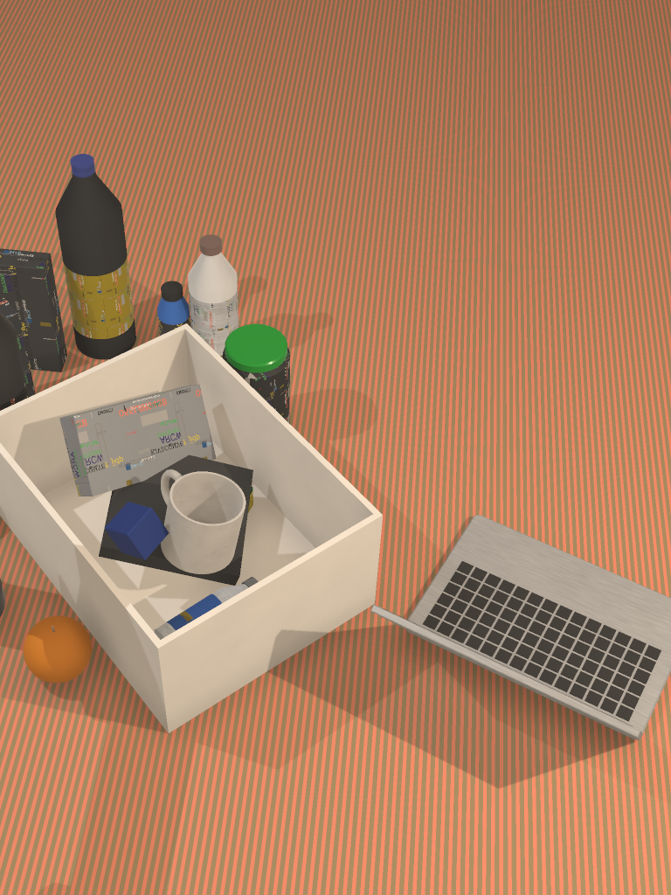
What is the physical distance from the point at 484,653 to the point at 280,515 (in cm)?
32.6

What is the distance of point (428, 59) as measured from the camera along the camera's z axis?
2440mm

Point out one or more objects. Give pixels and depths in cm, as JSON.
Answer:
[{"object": "box", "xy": [35, 305], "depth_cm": 174.2}, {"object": "mug", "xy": [204, 506], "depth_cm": 154.3}]

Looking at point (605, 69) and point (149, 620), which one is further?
point (605, 69)

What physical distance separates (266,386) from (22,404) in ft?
1.016

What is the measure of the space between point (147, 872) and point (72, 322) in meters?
0.819

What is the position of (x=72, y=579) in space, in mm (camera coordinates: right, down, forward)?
(-306, 154, 1490)

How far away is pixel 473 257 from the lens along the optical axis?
80.30 inches

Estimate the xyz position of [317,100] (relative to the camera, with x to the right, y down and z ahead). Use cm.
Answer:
(-3.3, -63.2, 233.3)

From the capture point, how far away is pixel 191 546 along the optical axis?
146.9 centimetres

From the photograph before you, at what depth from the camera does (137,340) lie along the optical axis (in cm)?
188.3

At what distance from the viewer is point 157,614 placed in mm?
1551

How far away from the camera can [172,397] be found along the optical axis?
1.603m

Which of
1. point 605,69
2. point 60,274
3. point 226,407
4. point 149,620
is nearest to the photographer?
point 149,620

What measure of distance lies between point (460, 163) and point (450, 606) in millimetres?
948

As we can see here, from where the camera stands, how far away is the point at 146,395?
168.4 centimetres

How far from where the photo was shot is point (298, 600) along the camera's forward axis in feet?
4.751

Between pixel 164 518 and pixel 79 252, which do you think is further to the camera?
pixel 79 252
